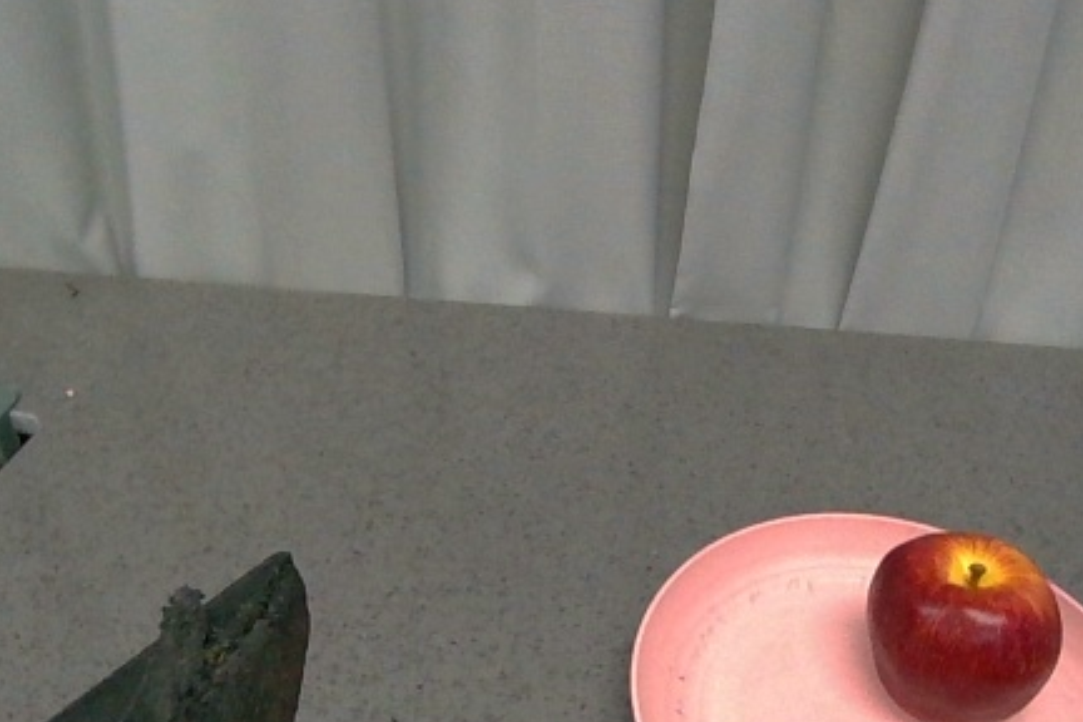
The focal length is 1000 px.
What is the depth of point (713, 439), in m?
0.615
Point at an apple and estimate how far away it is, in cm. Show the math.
Location: (966, 633)
Edges: (871, 633), (1061, 633)
Span in pixels = 1061 - 871 = 190 px
Physical span ~ 7.5 cm
Depth = focal length * physical span / span in pixels = 1000 * 7.5 / 190 = 39.5 cm
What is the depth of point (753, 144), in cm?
66.1
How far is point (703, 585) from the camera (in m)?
0.477
